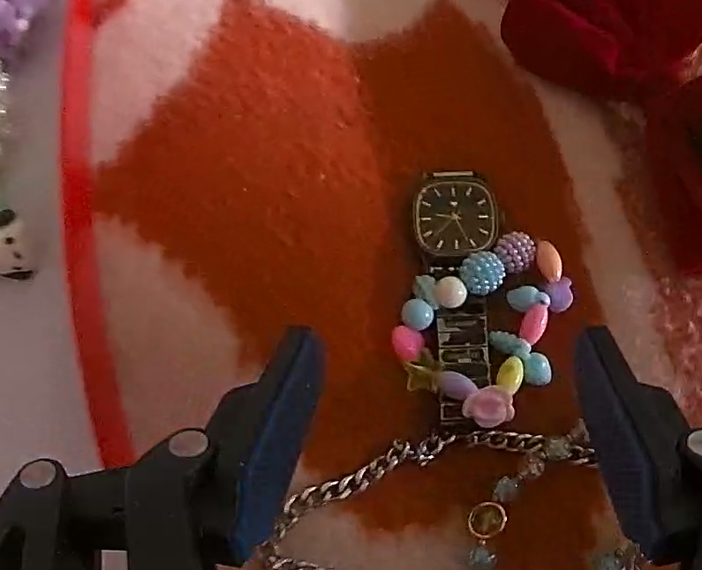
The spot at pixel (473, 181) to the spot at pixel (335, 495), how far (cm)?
11.1 centimetres
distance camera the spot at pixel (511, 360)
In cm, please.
15.3 centimetres
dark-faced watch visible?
yes
